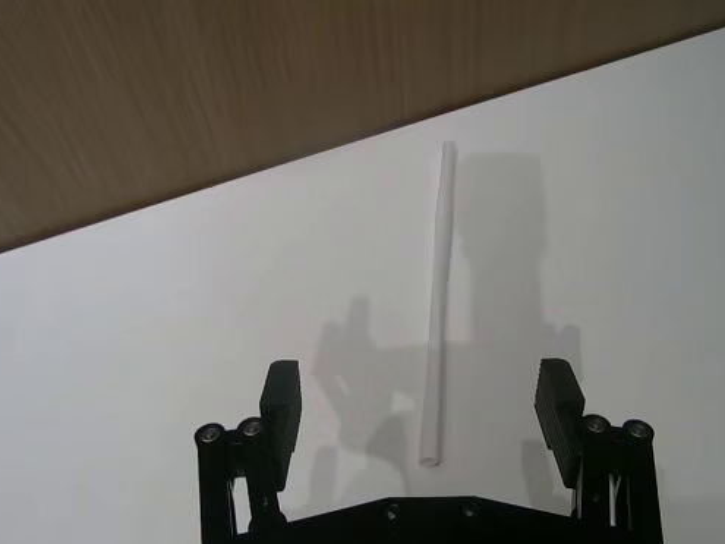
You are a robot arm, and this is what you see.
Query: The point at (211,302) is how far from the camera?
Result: 11.6 in
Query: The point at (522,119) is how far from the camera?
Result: 14.9 in
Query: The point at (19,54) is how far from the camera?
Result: 11.0 in
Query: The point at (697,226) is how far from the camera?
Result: 11.5 in
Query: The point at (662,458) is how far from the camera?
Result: 8.2 in
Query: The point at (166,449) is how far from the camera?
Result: 9.4 in
